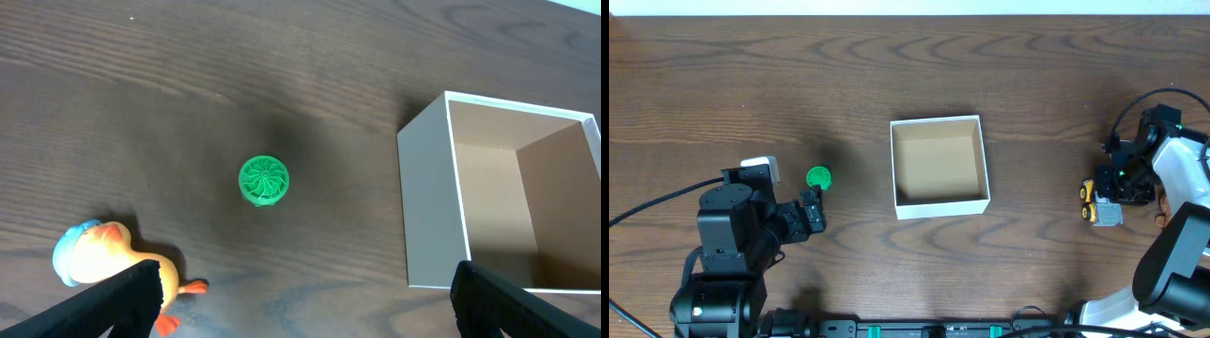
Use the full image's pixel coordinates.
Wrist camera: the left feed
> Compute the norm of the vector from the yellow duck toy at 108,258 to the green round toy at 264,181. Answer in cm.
My estimate is 14.8 centimetres.
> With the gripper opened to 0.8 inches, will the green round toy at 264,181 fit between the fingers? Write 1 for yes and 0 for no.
0
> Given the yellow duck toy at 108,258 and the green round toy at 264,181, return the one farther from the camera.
The green round toy is further.
